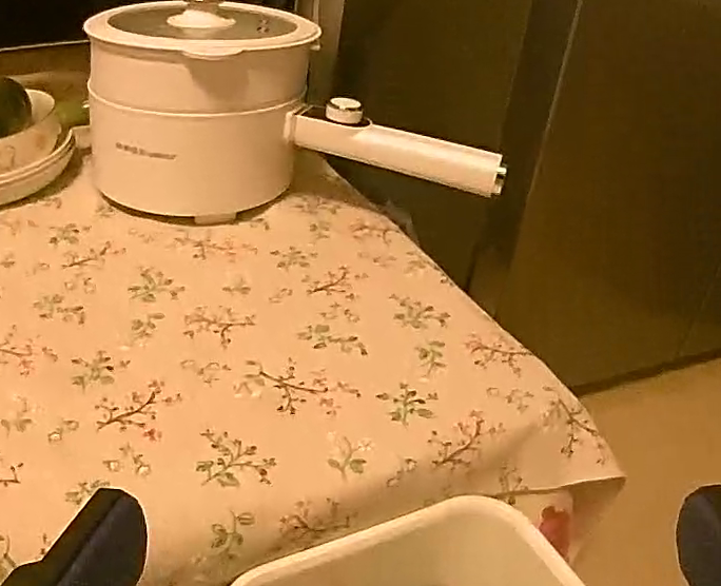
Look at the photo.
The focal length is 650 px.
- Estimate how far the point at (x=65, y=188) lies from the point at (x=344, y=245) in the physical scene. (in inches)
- I get 12.1 inches.
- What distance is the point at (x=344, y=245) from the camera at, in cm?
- 61.1 centimetres, roughly.
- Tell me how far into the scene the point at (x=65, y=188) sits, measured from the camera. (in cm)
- The camera is 63.7 centimetres from the point at (x=65, y=188).
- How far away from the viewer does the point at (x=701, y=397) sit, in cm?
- I'd say 97.0 centimetres.
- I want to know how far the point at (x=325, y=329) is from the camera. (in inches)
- 19.6 inches from the camera.
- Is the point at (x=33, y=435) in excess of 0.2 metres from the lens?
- yes
